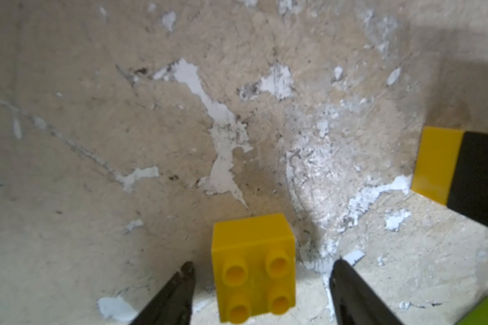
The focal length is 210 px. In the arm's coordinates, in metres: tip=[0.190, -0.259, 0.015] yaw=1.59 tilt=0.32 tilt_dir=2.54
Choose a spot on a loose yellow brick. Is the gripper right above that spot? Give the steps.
Loose yellow brick: pixel (252, 269)
Where the gripper would land: (268, 273)
Offset right in the image ≈ -0.009 m
Offset up in the image ≈ 0.014 m
Image right, in the arm's axes = (cos(yaw), sin(yaw)) = (cos(1.59), sin(1.59)) = (-0.019, 1.000)
Image up, in the arm's axes = (-sin(yaw), cos(yaw)) = (-1.000, -0.019)
Move = offset right × image right + offset up × image up = -0.009 × (-0.019, 1.000) + 0.014 × (-1.000, -0.019) = (-0.014, -0.009) m
Target = tip + move = (0.190, -0.259) + (-0.014, -0.009) = (0.176, -0.268) m
Distance to move = √((-0.014)² + (-0.009)²) = 0.017 m
Lined up (within 0.02 m)? 0.017 < 0.02, so yes
